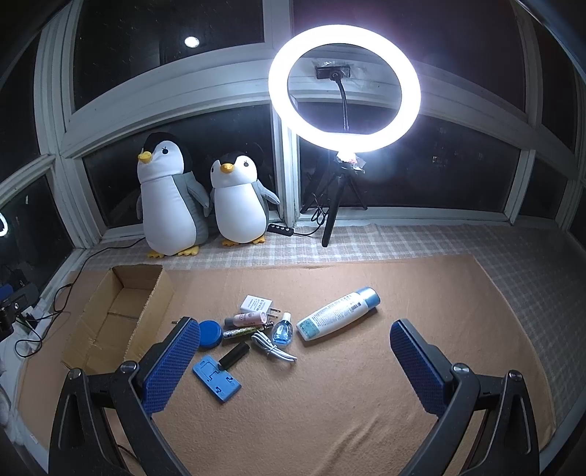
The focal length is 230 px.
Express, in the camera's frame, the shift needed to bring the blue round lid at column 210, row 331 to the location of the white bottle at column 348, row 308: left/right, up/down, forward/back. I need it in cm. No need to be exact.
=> 22 to the right; 4 up; 1 forward
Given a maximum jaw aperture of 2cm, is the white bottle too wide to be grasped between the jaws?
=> yes
